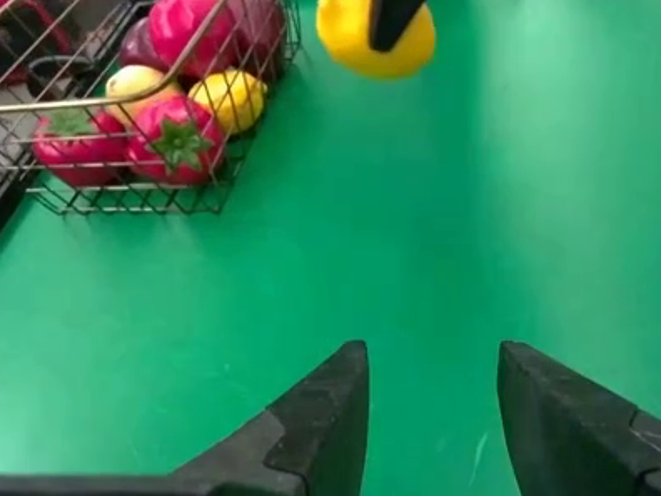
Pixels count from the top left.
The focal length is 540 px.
Input: the spot at pixel (x=42, y=157) further than 80 cm from cam
Output: no
Input: depth of the spot at pixel (x=613, y=461)
Answer in cm. Roughly is fine.
Output: around 6 cm
Input: From the camera, how far is the spot at pixel (x=272, y=24) in cm? Roughly is fine.
Output: around 51 cm
Input: For the log: distance between the spot at pixel (x=42, y=157) and the spot at pixel (x=134, y=445) in cm? Roughly is fine.
Output: around 26 cm
Input: distance from camera to the spot at pixel (x=131, y=435) in cm? Roughly is fine.
Output: around 33 cm
